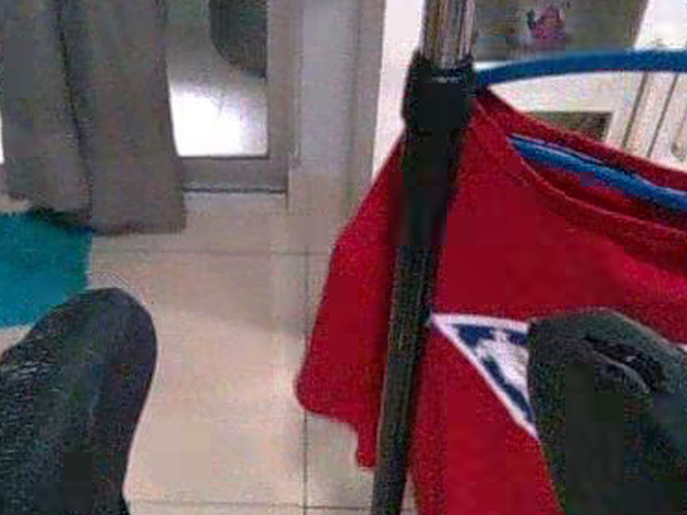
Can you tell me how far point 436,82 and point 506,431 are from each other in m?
0.215

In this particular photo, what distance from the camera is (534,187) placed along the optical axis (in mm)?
361

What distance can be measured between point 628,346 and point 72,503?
6.2cm

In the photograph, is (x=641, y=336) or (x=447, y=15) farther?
(x=447, y=15)

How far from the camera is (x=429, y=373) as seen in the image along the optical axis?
1.523 feet

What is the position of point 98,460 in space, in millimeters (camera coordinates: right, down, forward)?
(-25, 21, 75)

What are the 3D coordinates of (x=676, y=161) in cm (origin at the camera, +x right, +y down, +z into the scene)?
(42.1, -12.1, 100.2)

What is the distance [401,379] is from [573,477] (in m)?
0.367

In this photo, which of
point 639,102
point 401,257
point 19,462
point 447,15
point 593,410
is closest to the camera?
point 19,462

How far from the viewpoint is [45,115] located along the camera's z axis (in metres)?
1.104

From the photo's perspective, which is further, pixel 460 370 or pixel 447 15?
pixel 460 370

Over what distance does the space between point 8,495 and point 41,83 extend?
1.137m

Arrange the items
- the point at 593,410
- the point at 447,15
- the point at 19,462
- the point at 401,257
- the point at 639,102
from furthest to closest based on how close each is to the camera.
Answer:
the point at 639,102 → the point at 401,257 → the point at 447,15 → the point at 593,410 → the point at 19,462

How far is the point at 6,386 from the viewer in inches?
2.81

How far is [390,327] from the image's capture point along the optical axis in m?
0.438

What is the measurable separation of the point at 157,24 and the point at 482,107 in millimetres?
855

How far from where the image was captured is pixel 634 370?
8.3 centimetres

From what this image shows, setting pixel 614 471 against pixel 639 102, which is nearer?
pixel 614 471

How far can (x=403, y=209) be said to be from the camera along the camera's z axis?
15.04 inches

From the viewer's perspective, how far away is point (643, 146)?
99.4 cm

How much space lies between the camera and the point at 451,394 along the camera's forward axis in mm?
457

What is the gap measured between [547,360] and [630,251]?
26.6 cm

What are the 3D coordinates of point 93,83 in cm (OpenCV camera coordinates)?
(-37.5, -25.9, 110.7)
